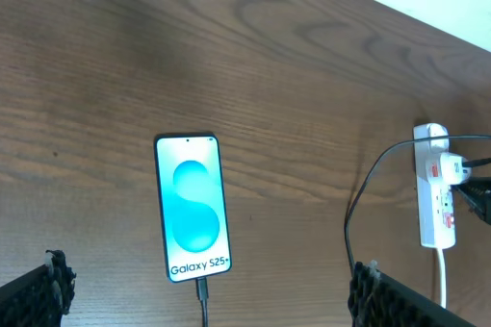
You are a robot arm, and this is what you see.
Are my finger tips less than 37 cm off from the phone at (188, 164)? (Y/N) Y
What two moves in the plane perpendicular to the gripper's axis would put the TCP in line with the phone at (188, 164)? left 2.8 cm, down 7.2 cm
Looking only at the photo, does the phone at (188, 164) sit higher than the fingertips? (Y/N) Y
